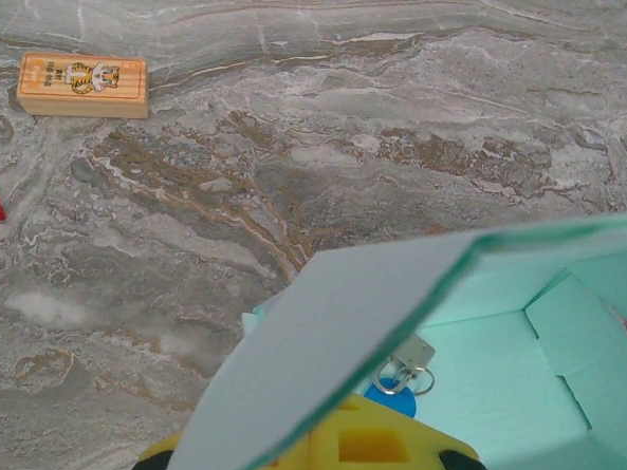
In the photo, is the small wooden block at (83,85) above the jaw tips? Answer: Yes
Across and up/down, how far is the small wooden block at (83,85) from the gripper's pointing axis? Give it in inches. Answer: 4.5 inches to the left and 2.3 inches up
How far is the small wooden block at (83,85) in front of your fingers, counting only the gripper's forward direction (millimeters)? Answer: Approx. 156 millimeters
